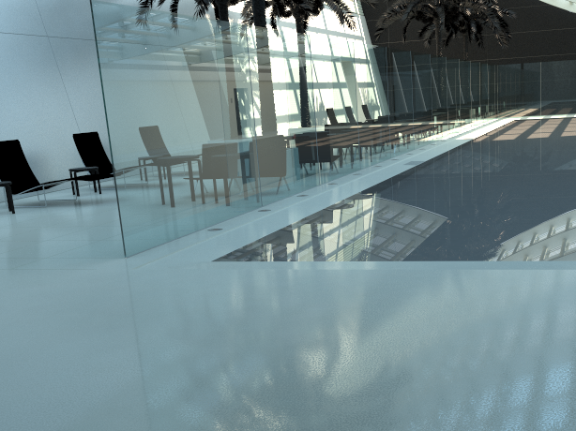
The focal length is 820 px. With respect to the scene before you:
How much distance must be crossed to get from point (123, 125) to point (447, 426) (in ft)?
20.6

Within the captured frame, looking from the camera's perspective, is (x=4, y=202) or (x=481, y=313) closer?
(x=481, y=313)

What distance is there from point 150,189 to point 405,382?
5798 mm

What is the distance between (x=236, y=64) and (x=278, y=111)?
162cm

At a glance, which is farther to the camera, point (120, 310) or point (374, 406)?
point (120, 310)

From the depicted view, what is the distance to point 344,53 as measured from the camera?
1705 centimetres

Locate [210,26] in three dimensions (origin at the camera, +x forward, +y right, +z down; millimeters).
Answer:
(11304, -996, -2446)

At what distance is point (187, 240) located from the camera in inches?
396

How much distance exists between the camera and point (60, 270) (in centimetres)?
869

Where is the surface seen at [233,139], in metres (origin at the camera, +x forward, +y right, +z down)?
(11.84, -0.76, -1.05)

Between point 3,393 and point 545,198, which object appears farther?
point 545,198

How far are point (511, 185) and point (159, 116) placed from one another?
6.44m

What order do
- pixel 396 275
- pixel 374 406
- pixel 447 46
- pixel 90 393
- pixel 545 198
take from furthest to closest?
pixel 447 46
pixel 545 198
pixel 396 275
pixel 90 393
pixel 374 406

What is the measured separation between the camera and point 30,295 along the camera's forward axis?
7.54 metres

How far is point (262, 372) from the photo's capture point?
484 cm

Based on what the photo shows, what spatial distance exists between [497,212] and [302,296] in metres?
4.97

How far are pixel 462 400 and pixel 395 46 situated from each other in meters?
42.8

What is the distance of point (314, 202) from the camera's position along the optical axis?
13.1 metres

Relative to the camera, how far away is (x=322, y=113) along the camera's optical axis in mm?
15603

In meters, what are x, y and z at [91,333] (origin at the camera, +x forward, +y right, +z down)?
(6.06, -1.44, 0.87)

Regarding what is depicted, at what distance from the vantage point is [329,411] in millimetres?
4111

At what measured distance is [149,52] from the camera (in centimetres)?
980

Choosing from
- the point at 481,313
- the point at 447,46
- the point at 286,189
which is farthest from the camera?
the point at 447,46
